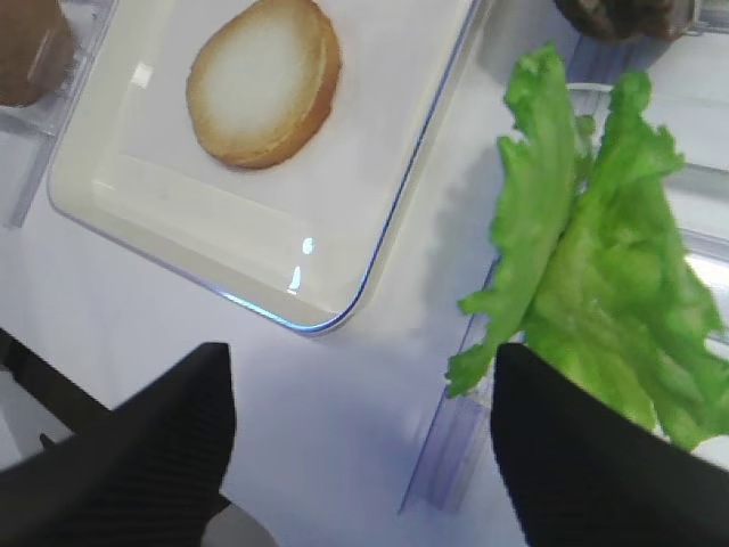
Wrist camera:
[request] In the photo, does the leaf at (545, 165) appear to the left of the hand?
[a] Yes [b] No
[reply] [b] No
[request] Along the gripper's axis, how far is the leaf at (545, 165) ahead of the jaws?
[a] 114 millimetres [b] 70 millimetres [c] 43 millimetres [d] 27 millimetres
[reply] [d] 27 millimetres
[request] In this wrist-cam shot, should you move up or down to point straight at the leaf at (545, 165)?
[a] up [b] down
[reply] [a] up
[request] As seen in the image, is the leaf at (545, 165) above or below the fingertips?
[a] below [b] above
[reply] [b] above
